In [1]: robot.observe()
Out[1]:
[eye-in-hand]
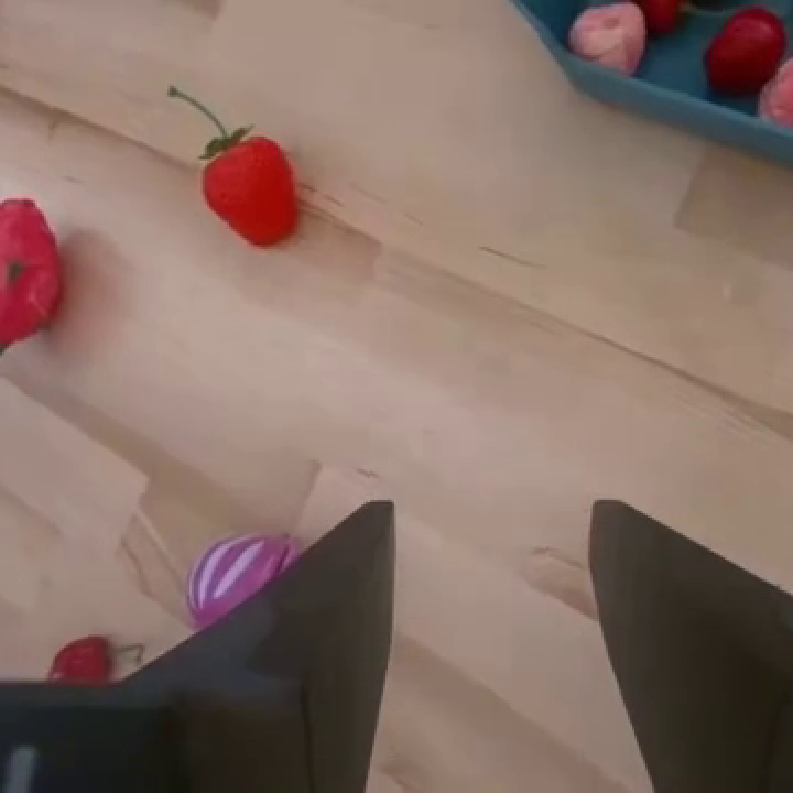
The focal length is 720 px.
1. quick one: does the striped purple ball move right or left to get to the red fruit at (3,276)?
left
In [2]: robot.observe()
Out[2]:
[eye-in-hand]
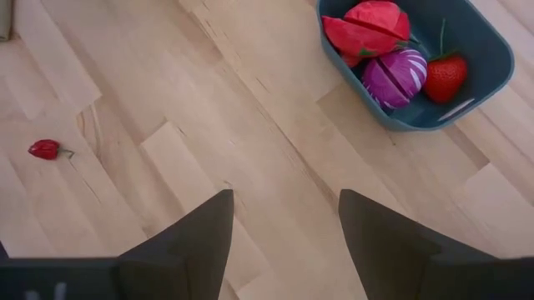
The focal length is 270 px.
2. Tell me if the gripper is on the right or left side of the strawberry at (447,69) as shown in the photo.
left
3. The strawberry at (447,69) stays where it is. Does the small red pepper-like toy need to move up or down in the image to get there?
up
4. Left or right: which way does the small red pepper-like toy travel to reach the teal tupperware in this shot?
right
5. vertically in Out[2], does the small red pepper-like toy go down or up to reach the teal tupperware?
up
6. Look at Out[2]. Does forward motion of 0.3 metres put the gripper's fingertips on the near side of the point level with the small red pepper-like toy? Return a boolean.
false
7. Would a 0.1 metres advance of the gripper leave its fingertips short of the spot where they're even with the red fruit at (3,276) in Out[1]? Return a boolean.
true
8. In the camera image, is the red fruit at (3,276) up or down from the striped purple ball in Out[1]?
up
